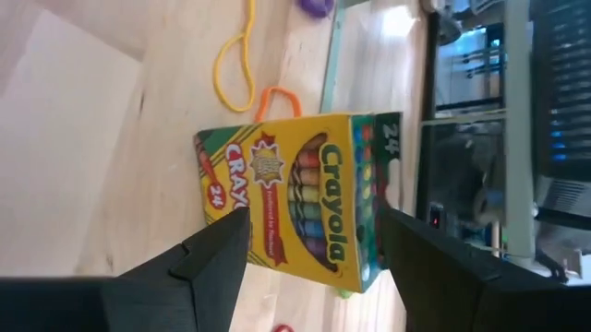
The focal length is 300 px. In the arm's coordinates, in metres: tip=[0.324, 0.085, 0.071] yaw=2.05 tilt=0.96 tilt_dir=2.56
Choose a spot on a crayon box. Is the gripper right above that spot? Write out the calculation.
Crayon box: at (300, 199)
Where the gripper would land: (186, 205)
Offset right in the picture ≈ 0.008 m
Offset up in the picture ≈ 0.006 m
Picture right, in the arm's axes = (cos(yaw), sin(yaw)) = (cos(2.05), sin(2.05)) = (-0.461, 0.887)
Picture up, in the arm's axes = (-sin(yaw), cos(yaw)) = (-0.887, -0.461)
Move = offset right × picture right + offset up × picture up = 0.008 × (-0.461, 0.887) + 0.006 × (-0.887, -0.461) = (-0.009, 0.004) m
New position = tip + move = (0.324, 0.085) + (-0.009, 0.004) = (0.315, 0.089) m
Length of the move = √((-0.009)² + 0.004²) = 0.010 m
Lined up (within 0.02 m)? 0.010 < 0.02, so yes
